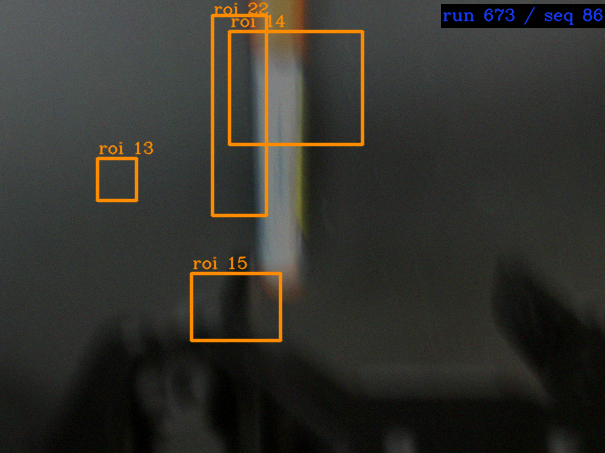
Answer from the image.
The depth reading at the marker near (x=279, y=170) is 169 millimetres.
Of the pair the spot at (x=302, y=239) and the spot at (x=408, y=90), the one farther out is the spot at (x=302, y=239).
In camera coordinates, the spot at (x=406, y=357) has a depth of 229 millimetres.
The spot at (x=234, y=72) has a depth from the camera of 168 millimetres.
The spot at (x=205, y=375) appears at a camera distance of 113 millimetres.
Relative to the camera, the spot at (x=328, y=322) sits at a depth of 219 millimetres.
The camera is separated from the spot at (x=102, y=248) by 199 millimetres.
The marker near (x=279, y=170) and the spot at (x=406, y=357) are 120 millimetres apart.
